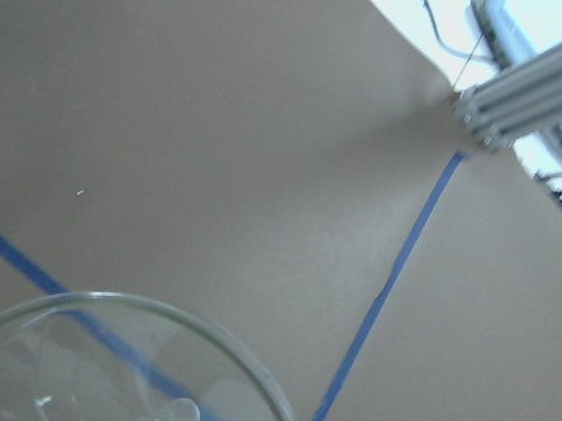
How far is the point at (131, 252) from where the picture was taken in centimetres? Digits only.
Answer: 42
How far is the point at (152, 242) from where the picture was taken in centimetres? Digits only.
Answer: 43
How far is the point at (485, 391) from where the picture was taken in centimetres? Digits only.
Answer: 55
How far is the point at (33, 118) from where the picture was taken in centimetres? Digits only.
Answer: 40
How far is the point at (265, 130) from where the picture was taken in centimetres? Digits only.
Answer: 49
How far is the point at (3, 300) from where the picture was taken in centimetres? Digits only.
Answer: 37
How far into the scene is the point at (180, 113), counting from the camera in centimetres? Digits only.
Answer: 46
